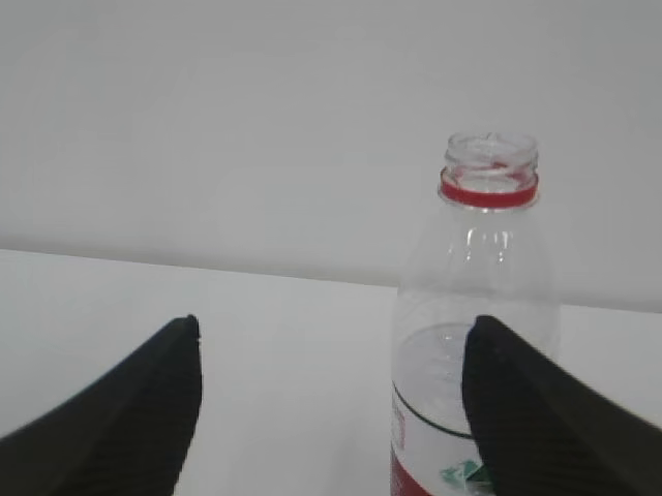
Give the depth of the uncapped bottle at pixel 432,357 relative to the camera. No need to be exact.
19 centimeters

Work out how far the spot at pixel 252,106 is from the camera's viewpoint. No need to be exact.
44 centimeters

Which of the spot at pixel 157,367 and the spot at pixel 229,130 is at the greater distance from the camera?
The spot at pixel 229,130

